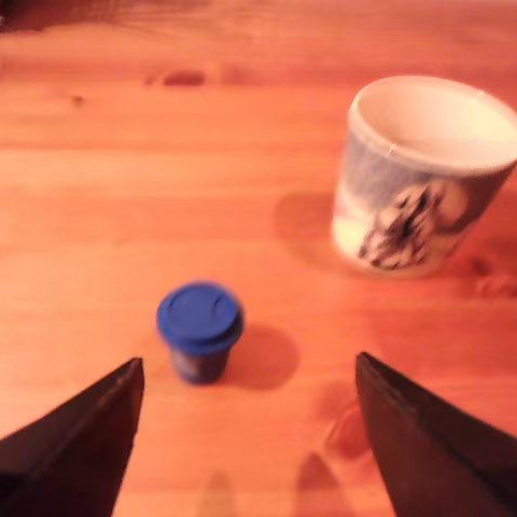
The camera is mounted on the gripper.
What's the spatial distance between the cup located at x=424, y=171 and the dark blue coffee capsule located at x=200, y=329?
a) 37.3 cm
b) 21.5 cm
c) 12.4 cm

c) 12.4 cm

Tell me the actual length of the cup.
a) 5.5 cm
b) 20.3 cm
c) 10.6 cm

c) 10.6 cm

